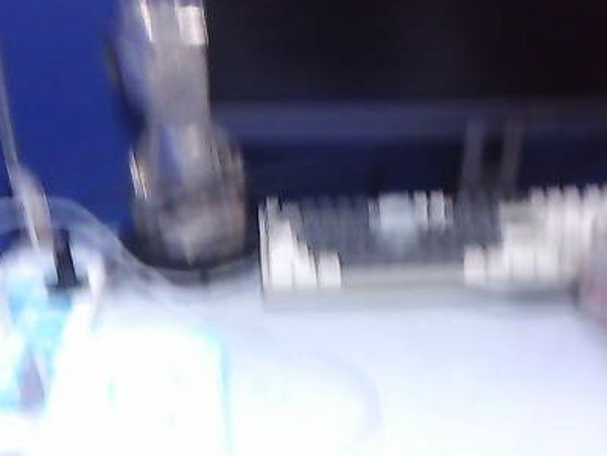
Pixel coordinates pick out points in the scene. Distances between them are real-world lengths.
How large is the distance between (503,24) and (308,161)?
0.274m

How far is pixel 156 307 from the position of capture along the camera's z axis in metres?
0.683

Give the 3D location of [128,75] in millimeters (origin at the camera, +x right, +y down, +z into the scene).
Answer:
(-158, -137, 648)

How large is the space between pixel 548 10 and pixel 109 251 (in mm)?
480

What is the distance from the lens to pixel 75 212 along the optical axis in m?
0.818

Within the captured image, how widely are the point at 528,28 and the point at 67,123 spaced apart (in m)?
0.500

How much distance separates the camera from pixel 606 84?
66.8cm

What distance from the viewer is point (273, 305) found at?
68.8 cm

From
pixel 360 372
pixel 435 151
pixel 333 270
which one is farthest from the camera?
pixel 435 151

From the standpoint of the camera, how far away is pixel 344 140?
825mm

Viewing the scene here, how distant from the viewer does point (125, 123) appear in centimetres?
76.3

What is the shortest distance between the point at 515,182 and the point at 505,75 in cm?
19.2

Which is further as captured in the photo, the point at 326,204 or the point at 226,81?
the point at 326,204

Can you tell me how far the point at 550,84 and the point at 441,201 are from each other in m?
0.177

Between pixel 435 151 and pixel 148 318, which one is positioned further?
pixel 435 151

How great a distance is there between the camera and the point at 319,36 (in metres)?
0.625

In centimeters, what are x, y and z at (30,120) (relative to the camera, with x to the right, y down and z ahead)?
(-31.1, -12.2, 81.2)

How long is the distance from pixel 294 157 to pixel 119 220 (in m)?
0.217

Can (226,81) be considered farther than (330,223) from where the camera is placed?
No

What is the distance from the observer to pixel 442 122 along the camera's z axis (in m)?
0.668

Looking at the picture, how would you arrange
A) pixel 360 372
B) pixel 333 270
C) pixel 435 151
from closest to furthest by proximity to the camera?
pixel 360 372 → pixel 333 270 → pixel 435 151

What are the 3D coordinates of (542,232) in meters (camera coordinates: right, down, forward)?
(0.249, 0.005, 0.745)

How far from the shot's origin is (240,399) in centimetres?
55.1
